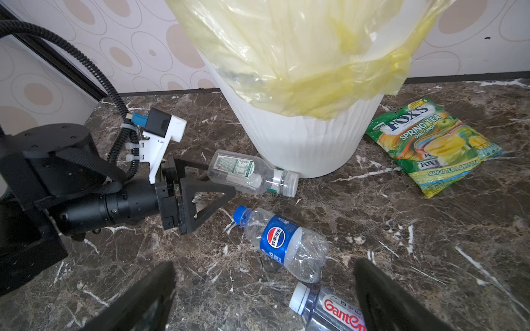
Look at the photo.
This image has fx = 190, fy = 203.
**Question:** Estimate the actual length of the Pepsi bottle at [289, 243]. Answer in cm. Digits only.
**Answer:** 15.1

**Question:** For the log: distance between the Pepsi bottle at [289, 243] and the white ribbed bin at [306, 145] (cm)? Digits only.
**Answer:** 12.6

